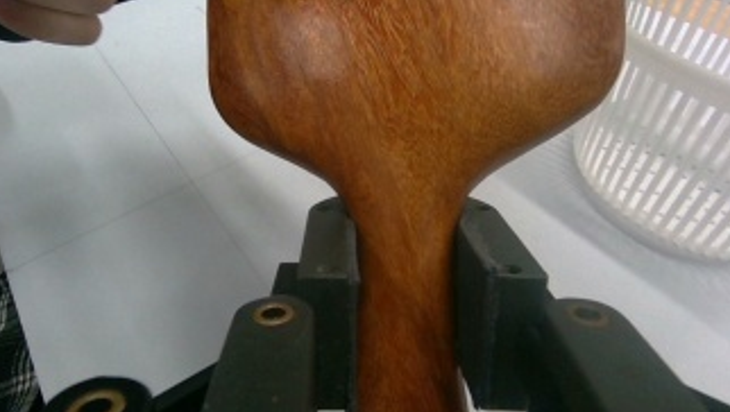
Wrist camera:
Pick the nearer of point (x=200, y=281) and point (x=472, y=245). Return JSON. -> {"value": "point (x=472, y=245)"}
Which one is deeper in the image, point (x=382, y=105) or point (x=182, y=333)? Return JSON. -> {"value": "point (x=182, y=333)"}
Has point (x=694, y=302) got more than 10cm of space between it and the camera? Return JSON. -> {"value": true}
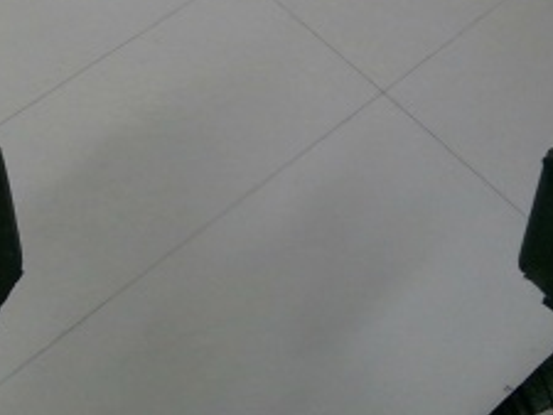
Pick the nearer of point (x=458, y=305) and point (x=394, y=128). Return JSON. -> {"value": "point (x=458, y=305)"}
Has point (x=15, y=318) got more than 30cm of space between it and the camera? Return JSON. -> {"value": false}
